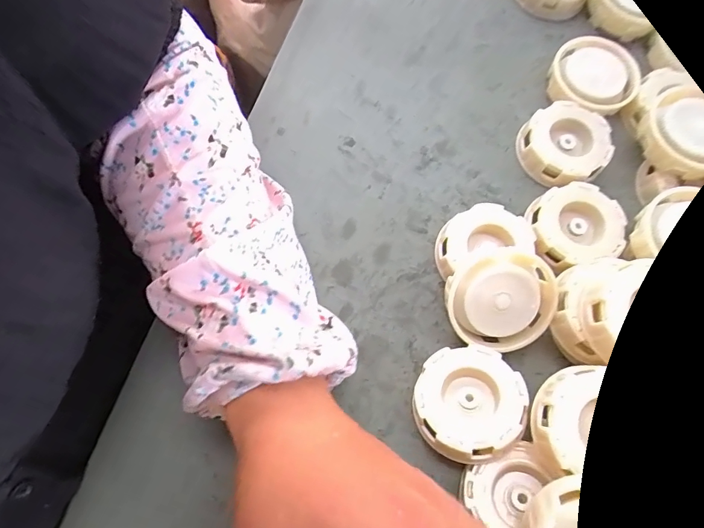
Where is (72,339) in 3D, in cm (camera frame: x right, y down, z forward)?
(-12.4, 3.3, 19.7)

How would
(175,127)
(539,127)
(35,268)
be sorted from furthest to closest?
(539,127) → (175,127) → (35,268)

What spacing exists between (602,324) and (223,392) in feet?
0.644

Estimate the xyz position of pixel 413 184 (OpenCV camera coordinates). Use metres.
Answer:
(0.044, -0.056, 0.314)

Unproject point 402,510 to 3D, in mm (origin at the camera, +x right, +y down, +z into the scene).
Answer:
(20, 97, 175)

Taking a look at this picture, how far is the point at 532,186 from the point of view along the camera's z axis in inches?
12.66

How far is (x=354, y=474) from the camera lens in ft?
0.606

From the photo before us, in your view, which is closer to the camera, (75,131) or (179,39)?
(75,131)

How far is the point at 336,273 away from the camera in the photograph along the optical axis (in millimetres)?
291

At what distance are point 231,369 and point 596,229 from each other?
25.1 cm

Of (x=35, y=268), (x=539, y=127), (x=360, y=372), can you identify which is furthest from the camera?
(x=539, y=127)

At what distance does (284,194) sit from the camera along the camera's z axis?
0.934 feet

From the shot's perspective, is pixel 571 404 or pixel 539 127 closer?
pixel 571 404

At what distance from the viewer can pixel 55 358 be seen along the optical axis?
0.615 ft

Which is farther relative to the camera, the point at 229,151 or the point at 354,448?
the point at 229,151

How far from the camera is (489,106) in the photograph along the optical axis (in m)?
0.339

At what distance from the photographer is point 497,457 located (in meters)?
0.245

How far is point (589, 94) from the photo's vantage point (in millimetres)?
331

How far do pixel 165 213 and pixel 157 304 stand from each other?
46 mm

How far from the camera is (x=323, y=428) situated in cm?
19.4

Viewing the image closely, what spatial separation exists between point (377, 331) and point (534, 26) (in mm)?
291

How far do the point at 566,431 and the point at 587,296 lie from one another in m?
0.078

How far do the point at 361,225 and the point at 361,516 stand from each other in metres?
0.181
